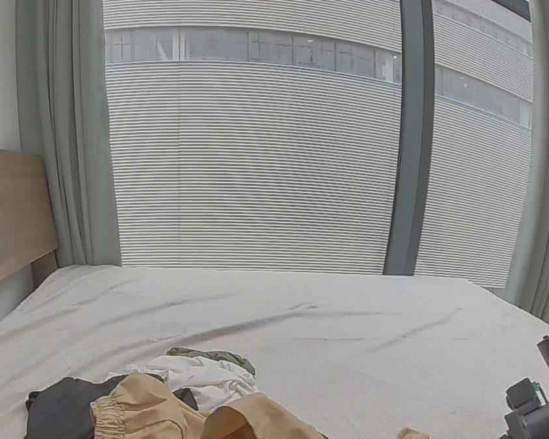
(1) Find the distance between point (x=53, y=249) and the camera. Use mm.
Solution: 1222
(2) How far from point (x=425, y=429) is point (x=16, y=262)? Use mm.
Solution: 1144
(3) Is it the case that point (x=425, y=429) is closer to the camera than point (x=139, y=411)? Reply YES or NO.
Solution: NO
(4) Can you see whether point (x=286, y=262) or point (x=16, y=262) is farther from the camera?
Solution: point (x=286, y=262)
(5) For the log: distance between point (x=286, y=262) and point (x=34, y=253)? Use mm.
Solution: 1096
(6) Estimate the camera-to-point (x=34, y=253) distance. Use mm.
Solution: 997
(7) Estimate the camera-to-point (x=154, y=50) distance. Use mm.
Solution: 1421
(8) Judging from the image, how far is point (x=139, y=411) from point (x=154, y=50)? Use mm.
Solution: 1519
